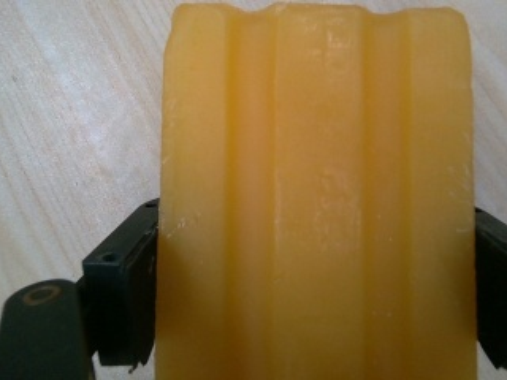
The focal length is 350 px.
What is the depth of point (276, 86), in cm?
6.8
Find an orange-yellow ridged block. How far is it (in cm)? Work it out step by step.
Position in the image: (316, 254)
Edges: (162, 192), (471, 192)
Span in the image = 471 - 162 = 309 px
Physical span ≈ 6.2 cm
Depth = focal length * physical span / span in the image = 350 * 6.2 / 309 = 7.0 cm
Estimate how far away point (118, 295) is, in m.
0.06
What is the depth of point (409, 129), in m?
0.08
